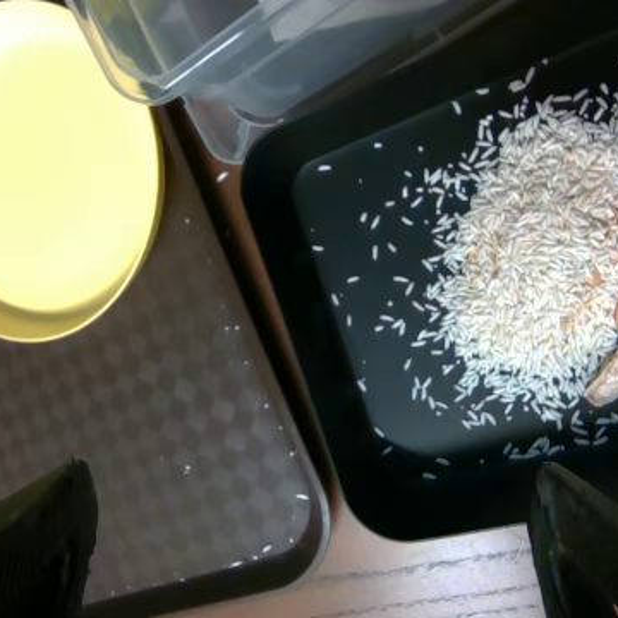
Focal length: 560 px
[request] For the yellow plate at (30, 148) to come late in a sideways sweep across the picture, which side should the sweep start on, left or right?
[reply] right
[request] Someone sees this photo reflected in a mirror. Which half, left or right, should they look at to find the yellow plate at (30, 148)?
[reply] right
